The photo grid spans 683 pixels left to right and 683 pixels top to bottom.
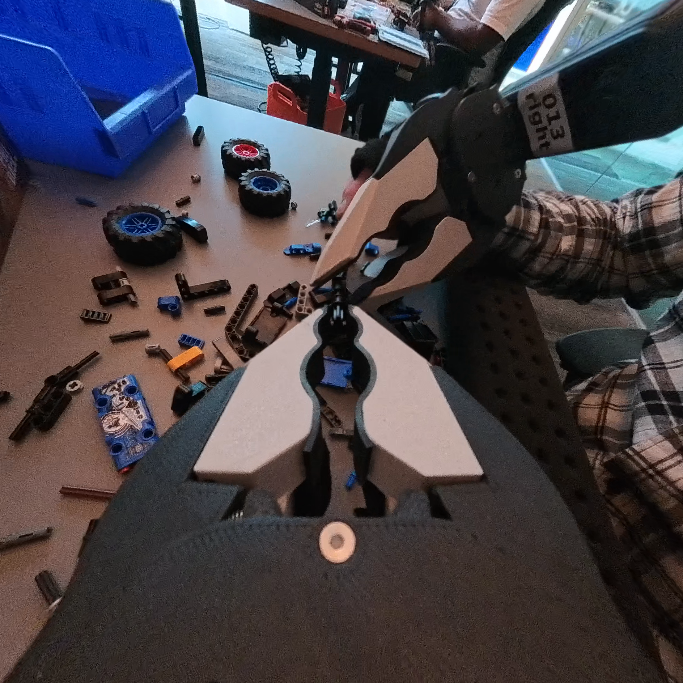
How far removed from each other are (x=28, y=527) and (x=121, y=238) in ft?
0.640

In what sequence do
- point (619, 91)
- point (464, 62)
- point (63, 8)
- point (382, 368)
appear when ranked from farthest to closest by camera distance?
point (464, 62), point (63, 8), point (619, 91), point (382, 368)

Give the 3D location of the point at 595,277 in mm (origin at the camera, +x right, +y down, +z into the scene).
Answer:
(290, -74, 335)

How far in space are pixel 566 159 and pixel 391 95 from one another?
99.06 inches

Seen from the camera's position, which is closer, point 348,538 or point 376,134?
point 348,538

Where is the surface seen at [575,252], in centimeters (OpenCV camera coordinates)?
(25.3, -9.7, 31.6)

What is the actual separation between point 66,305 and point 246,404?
22.7 cm

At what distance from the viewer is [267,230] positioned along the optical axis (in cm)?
30.7

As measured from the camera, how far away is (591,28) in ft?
8.952

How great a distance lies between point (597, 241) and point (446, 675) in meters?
0.412

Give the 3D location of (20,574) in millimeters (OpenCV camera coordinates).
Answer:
(-151, 110, 137)

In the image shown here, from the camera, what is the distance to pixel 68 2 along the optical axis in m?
0.330

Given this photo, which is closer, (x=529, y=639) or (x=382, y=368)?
(x=529, y=639)

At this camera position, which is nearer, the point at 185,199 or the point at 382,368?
the point at 382,368

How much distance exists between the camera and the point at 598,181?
2709mm

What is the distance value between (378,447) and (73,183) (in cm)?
39.2

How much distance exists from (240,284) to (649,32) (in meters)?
0.263

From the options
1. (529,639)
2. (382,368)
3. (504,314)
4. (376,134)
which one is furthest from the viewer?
(376,134)

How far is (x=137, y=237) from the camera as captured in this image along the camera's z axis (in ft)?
0.762

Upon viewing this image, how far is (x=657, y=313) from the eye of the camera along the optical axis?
1.617 meters

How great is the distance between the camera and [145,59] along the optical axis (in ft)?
1.200

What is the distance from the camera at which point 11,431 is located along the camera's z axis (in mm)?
166

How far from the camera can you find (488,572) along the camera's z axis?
0.151 ft
